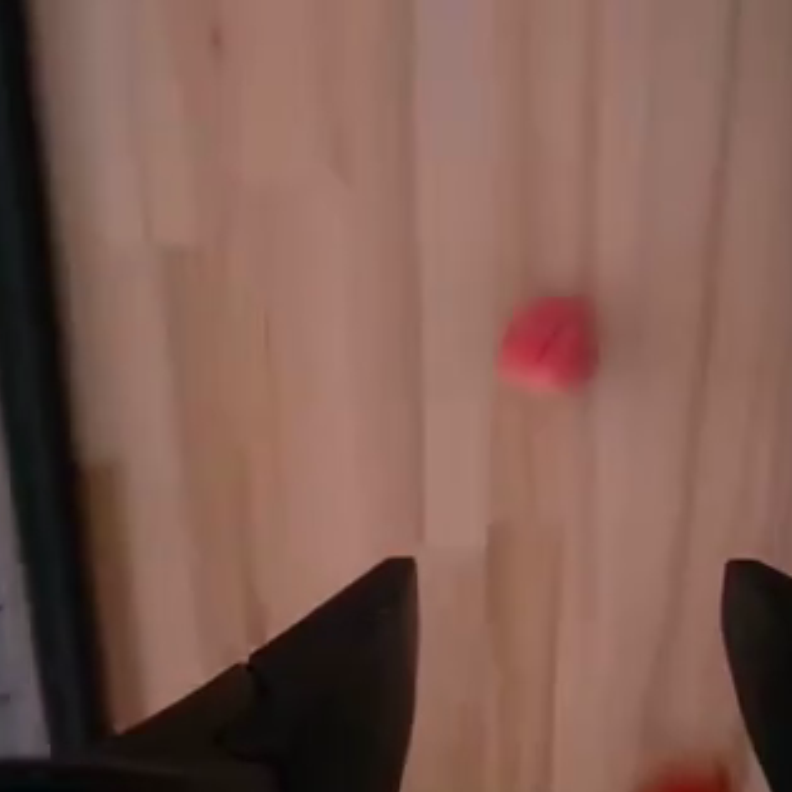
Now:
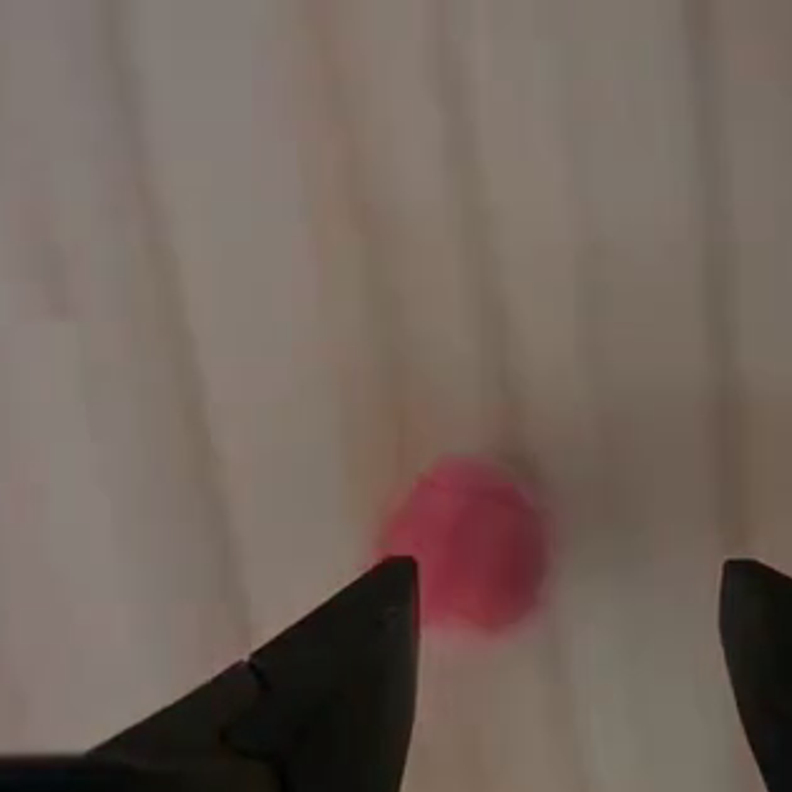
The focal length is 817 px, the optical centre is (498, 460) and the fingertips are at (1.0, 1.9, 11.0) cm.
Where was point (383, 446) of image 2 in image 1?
[515, 286]
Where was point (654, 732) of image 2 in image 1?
[637, 471]
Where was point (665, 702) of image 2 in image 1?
[646, 453]
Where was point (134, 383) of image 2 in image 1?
[380, 230]
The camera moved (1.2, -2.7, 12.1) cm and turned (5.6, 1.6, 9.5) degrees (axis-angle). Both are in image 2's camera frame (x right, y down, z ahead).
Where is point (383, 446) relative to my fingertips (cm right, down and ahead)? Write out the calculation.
Same point in image 1: (515, 286)
Lens distortion: small
With the camera's turn undone = (515, 286) rotated by (-5.6, -1.6, -9.5) degrees = (470, 369)
Shift in x = 470 - 383 = 87 px
Pixels from centre = 470 - 498 = -28 px
Depth = (focal length × move right - pixels from centre × move ahead) / shift = (817 × 1.2 - (-28) × 12.1) / 87 = (980.4 - (-338.8)) / 87 = 1319.2 / 87 = 15.2 cm
Right of the camera = (x - centre x) × depth / focal length = (383 - 498) × 15.2 / 817 = -2.1 cm
Down from the camera = (y - centre y) × depth / focal length = (446 - 460) × 15.2 / 817 = -0.3 cm
From the fingertips = (right, down, depth) - fingertips = (-2.1, -0.3, 15.2) - (1.0, 1.9, 11.0) = (-3.1, -2.2, 4.2) cm
Would closing now pinch that exact spot? no
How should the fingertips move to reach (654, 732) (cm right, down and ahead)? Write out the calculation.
Same point in image 1: (637, 471)
Lens distortion: small
With the camera's turn undone = (637, 471) rotated by (-5.6, -1.6, -9.5) degrees = (621, 529)
Shift in y = 529 - 732 = -203 px
Pixels from centre = 529 - 460 = 69 px
Depth = (focal length × move down - pixels from centre × move ahead) / shift = (817 × (-2.7) - 69 × 12.1) / (-203) = (-2205.9 - 834.9) / (-203) = -3040.8 / (-203) = 15.0 cm
Right of the camera = (x - centre x) × depth / focal length = (654 - 498) × 15.0 / 817 = 2.9 cm
Down from the camera = (y - centre y) × depth / focal length = (732 - 460) × 15.0 / 817 = 5.0 cm
From the fingertips = (right, down, depth) - fingertips = (2.9, 5.0, 15.0) - (1.0, 1.9, 11.0) = (1.9, 3.1, 4.0) cm
Would closing now pinch that exact spot? no
